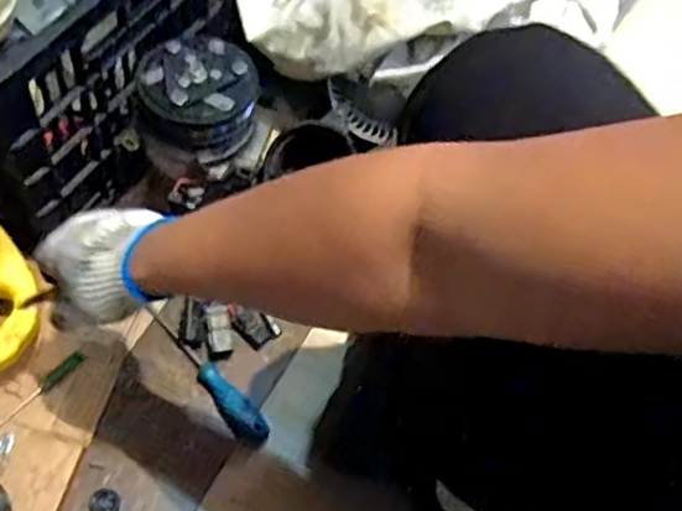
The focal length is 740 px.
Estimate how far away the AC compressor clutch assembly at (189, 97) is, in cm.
69.9
